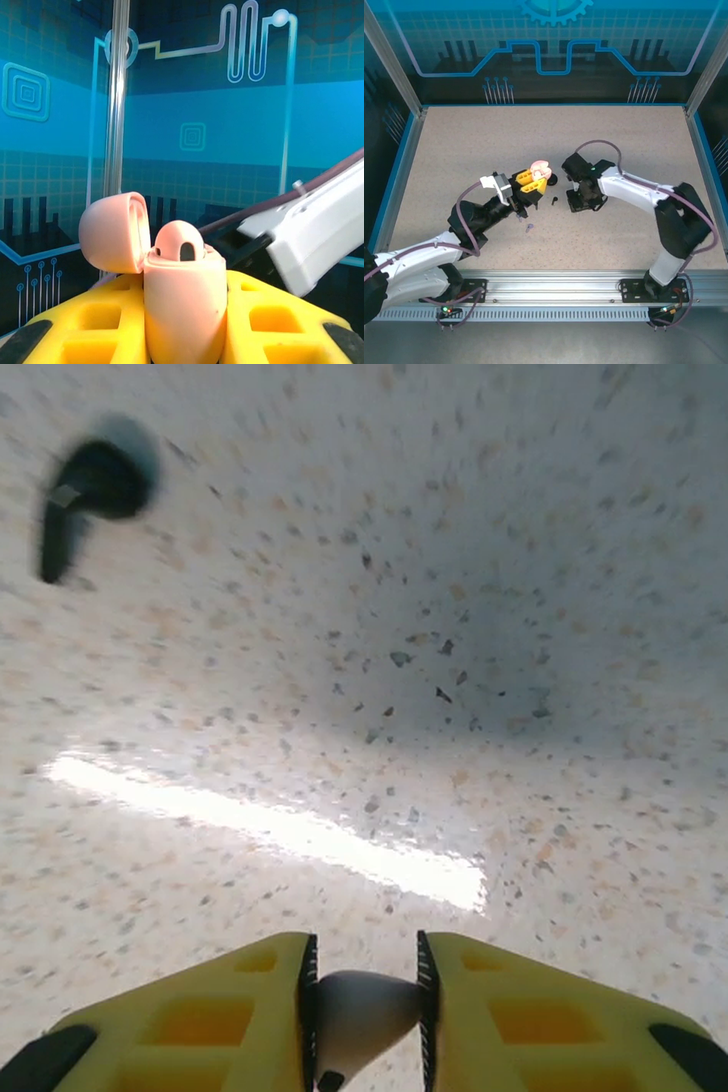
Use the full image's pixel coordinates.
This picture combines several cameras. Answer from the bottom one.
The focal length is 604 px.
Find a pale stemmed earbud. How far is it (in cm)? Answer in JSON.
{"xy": [353, 1012], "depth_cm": 8.5}
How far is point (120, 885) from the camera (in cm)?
15.2
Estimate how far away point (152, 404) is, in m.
0.12
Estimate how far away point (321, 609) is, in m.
0.13
